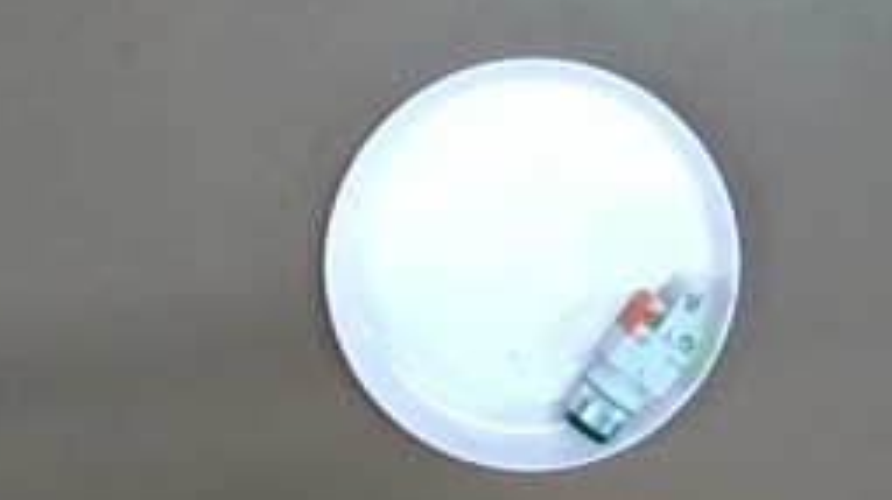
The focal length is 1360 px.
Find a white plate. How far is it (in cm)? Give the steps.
Location: (536, 190)
Opposite edges: (327, 265), (739, 265)
Apparent size = 739 - 327 = 412 px
True size ≈ 18.5 cm
Distance from the camera = focal length · true size / apparent size = 1360 · 18.5 / 412 = 61.1 cm
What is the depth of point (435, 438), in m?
0.621
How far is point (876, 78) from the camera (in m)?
0.609
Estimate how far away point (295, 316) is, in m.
0.623
